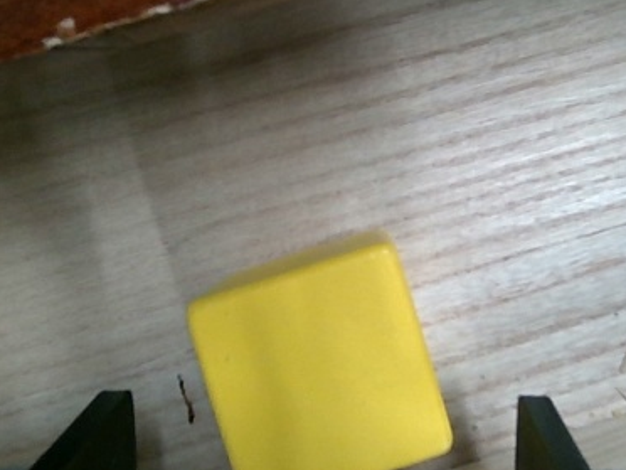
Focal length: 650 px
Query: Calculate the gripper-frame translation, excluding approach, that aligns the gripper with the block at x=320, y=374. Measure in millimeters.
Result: Left by 1 mm; up by 18 mm.
